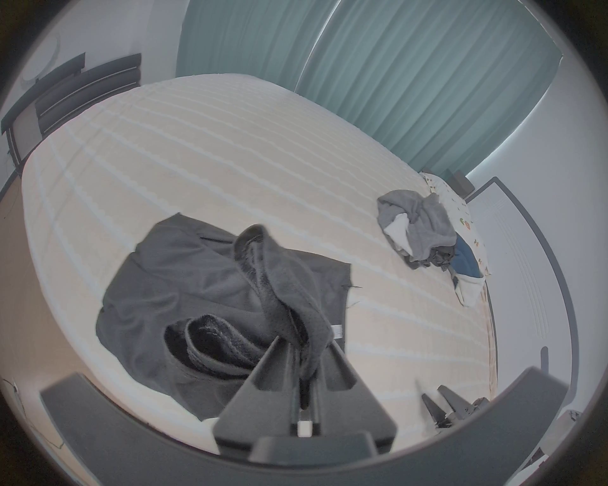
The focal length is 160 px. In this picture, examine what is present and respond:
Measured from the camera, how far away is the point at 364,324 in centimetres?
24.7

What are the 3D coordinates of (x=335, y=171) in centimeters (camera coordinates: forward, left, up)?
(45.4, -9.6, 20.9)

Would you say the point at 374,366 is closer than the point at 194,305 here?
No

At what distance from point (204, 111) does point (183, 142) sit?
0.208 meters

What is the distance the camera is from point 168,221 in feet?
0.628

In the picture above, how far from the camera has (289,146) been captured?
0.431m

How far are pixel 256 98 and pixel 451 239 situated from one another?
35.95 inches

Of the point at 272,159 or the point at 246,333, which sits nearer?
the point at 246,333

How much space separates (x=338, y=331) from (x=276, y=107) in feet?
2.690

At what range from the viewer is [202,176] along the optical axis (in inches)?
10.40

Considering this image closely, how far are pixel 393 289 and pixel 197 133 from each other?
0.581 metres

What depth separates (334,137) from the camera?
627 millimetres

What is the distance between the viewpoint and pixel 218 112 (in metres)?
0.401

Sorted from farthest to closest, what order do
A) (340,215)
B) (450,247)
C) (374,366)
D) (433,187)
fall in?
(433,187) > (450,247) > (340,215) > (374,366)

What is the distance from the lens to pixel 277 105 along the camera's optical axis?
0.610 m

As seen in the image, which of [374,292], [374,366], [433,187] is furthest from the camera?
[433,187]

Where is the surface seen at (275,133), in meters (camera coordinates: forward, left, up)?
(0.443, 0.085, 0.336)

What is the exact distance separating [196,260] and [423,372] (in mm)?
455

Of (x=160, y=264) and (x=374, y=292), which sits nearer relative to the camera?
(x=160, y=264)

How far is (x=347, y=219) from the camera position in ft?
1.181

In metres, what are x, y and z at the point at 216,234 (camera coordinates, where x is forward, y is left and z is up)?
(0.207, 0.117, 0.011)

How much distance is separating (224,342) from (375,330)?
0.236 m

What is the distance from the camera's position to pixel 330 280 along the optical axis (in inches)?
9.85
